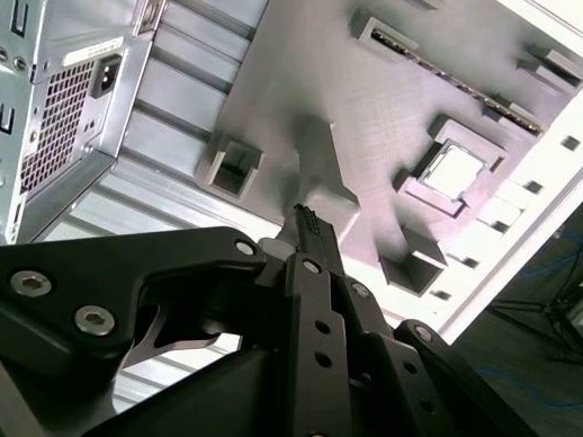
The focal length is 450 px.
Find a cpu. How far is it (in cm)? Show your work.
Pixel: (453, 170)
Endpoints: (438, 190), (466, 151)
Span in the image = √((466 − 438)² + (190 − 151)²) = 48 px
Actual span ≈ 3.4 cm
Depth = focal length × actual span / span in the image = 450 × 3.4 / 48 = 31.9 cm
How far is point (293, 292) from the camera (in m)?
0.109
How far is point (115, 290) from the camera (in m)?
0.084
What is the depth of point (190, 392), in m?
0.074
